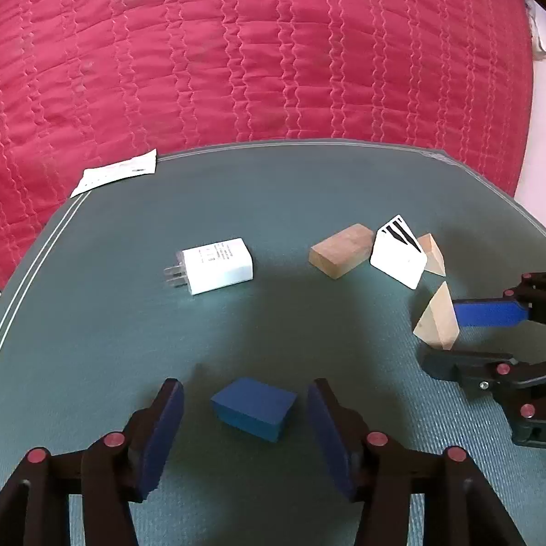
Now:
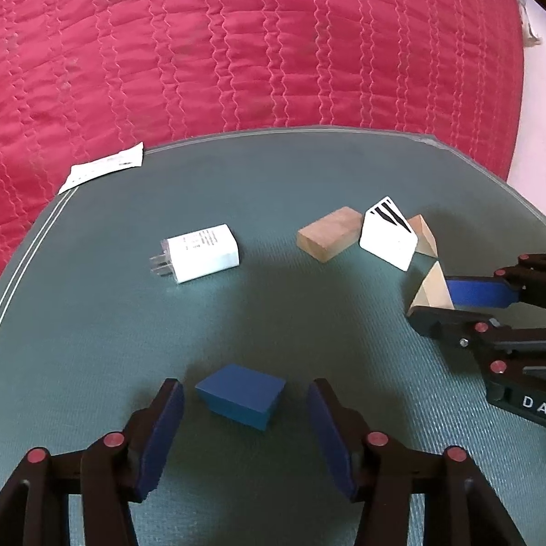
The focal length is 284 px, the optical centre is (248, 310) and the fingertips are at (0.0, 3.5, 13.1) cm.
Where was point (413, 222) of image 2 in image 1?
[423, 241]
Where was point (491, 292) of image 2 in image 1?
[501, 312]
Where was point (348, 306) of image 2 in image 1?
[357, 323]
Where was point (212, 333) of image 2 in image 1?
[223, 345]
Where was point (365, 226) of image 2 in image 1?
[376, 244]
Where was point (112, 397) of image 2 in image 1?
[120, 403]
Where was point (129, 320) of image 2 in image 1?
[142, 329]
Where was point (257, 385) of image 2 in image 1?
[268, 398]
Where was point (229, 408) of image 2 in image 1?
[241, 420]
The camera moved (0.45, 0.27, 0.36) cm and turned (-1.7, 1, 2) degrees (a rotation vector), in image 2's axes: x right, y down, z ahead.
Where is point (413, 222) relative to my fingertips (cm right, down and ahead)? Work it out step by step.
In image 1: (423, 241)
Lens distortion: too large to triangulate
Depth by eye ≈ 19.3 cm
Right of the camera ≈ 13.3 cm
Down from the camera ≈ -7.1 cm
From the fingertips = (right, down, depth) - fingertips = (13.3, -7.1, 19.3) - (0.0, 3.5, 13.1) = (13.3, -10.6, 6.2) cm
Between the fingers? no
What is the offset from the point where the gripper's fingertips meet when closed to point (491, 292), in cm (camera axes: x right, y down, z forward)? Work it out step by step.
In image 1: (501, 312)
Lens distortion: too large to triangulate
Depth by eye ≈ 12.1 cm
Right of the camera ≈ 14.3 cm
Down from the camera ≈ -1.1 cm
From the fingertips = (right, down, depth) - fingertips = (14.3, -1.1, 12.1) - (0.0, 3.5, 13.1) = (14.3, -4.6, -1.0) cm
Between the fingers? no
